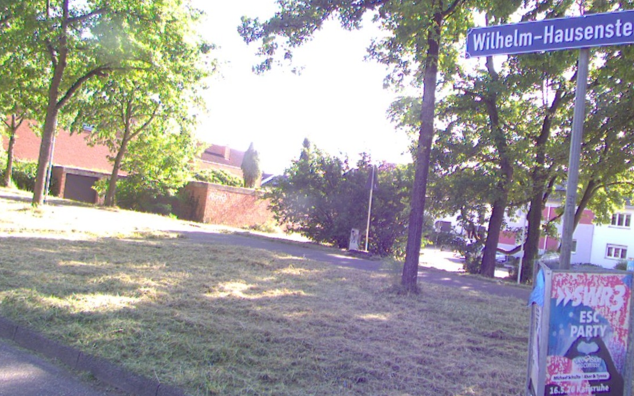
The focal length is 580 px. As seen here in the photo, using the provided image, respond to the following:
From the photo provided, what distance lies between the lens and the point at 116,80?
22.6 meters

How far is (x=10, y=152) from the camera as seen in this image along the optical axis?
35.9 meters

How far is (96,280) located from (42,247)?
3455mm

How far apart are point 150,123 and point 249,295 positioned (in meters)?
22.4

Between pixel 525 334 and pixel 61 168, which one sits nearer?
pixel 525 334

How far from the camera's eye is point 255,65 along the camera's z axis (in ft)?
37.6

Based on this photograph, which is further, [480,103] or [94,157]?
[94,157]

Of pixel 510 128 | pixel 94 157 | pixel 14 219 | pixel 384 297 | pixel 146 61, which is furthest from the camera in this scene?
pixel 94 157

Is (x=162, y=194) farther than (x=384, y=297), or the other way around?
(x=162, y=194)

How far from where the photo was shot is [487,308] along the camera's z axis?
9801mm

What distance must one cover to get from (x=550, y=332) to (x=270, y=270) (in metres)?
5.73

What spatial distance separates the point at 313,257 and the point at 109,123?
18.4 m

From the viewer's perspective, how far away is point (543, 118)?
24.5 meters

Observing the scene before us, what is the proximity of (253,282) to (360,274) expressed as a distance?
13.4ft

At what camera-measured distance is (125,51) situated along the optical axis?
55.9 feet

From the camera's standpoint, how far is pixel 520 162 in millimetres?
21052

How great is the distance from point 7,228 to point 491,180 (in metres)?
15.7

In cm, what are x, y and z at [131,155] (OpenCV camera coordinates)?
(-983, -219, 3179)

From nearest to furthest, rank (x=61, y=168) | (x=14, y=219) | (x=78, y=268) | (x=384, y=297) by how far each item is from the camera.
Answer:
1. (x=78, y=268)
2. (x=384, y=297)
3. (x=14, y=219)
4. (x=61, y=168)

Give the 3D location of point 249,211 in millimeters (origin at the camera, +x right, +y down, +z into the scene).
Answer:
(-3877, 790, 34003)

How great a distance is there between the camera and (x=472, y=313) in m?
8.73

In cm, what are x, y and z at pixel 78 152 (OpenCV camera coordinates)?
(-1863, -339, 4714)

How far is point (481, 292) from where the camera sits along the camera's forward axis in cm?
1224
